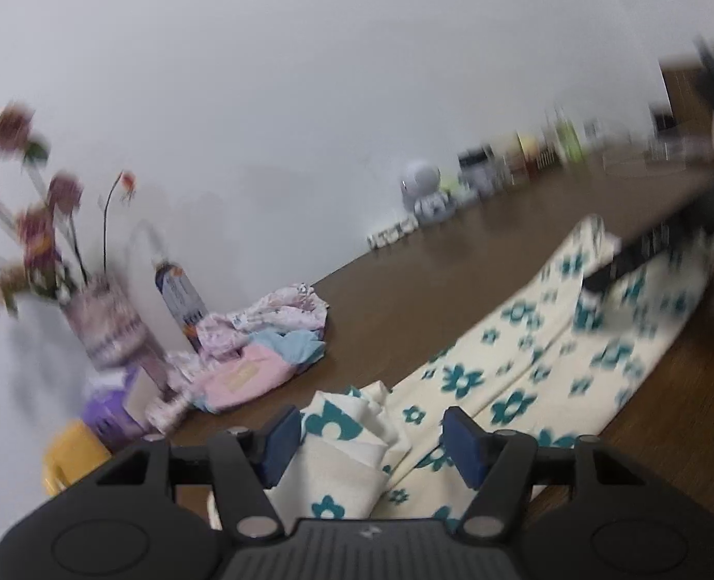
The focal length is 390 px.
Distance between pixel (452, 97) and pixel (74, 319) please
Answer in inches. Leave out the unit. 35.6
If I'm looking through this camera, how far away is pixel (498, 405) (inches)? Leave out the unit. 8.6
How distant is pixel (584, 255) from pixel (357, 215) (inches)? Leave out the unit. 21.6
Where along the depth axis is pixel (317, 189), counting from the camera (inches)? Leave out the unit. 30.0
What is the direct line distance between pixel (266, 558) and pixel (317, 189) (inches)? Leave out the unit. 29.9
